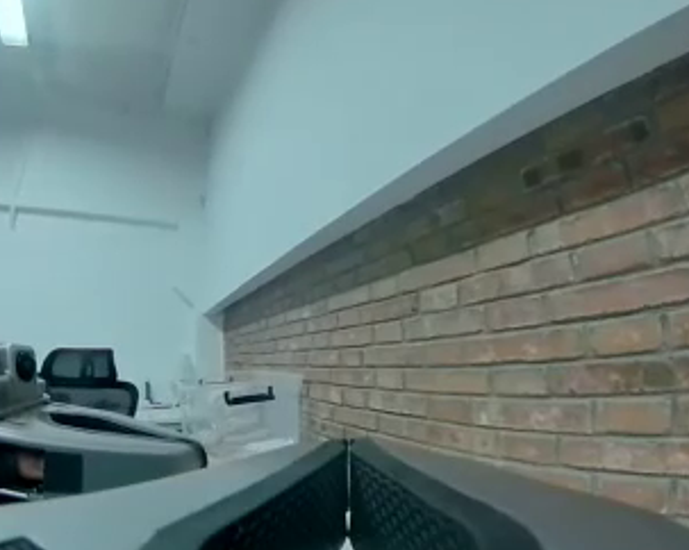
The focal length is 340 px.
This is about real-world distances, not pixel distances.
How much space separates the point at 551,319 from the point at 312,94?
3.088 feet

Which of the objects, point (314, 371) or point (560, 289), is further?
point (314, 371)

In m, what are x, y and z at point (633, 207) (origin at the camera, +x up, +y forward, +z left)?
(0.098, 0.405, -0.416)

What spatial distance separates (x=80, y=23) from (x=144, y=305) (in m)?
2.052

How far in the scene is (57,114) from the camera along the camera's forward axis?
2.163 m

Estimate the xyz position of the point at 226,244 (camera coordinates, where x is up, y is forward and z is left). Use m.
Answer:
(0.171, 1.855, 0.656)

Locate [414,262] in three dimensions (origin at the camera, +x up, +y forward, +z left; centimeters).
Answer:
(3.0, 80.0, -16.6)

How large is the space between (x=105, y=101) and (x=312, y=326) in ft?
9.057

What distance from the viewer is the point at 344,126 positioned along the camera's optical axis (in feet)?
2.778

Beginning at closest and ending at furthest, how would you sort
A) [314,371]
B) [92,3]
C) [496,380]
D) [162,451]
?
[162,451], [496,380], [314,371], [92,3]

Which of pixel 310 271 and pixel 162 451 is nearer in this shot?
pixel 162 451

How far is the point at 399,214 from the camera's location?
33.84 inches

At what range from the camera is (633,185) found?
405 mm

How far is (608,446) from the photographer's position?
0.400 metres

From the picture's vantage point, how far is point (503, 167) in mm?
601

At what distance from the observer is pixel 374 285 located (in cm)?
92.8

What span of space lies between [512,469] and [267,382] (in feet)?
2.788

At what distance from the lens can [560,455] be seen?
462 millimetres

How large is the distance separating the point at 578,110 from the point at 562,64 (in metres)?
0.140

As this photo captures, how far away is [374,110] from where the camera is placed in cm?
73.6

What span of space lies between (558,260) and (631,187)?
0.523 feet

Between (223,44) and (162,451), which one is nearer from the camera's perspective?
(162,451)

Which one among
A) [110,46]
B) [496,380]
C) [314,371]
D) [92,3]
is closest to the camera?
[496,380]
